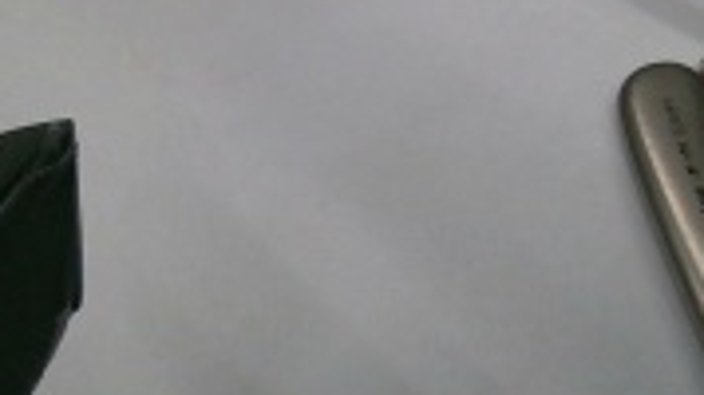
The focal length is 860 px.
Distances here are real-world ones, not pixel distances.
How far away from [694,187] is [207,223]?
0.087 metres

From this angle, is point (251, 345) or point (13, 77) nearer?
point (251, 345)

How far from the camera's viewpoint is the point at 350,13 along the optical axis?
19.0 cm

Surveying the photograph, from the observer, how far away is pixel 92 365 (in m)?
0.146

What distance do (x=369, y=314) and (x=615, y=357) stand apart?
0.130 feet

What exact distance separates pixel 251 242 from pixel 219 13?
0.062 meters

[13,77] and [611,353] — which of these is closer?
[611,353]

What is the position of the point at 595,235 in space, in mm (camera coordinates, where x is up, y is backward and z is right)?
(-6, -154, 42)

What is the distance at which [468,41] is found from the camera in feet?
0.598

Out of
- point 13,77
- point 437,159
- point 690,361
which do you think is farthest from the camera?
point 13,77

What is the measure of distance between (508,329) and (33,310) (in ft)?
0.284

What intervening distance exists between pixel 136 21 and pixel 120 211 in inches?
2.07

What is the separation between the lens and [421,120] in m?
0.171

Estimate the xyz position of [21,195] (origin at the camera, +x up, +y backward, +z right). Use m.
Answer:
(0.000, -0.075, -0.029)

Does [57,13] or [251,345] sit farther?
[57,13]

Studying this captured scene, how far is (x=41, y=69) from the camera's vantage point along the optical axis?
0.613 feet

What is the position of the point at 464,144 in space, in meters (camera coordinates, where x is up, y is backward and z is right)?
(0.011, -0.167, 0.022)

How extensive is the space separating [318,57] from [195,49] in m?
0.028

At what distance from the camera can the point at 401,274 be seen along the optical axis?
152 millimetres

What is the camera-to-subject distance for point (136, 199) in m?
0.165

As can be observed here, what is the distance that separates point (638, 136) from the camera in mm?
161

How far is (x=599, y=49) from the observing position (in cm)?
17.8

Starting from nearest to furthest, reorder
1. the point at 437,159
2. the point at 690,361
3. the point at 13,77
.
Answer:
the point at 690,361
the point at 437,159
the point at 13,77
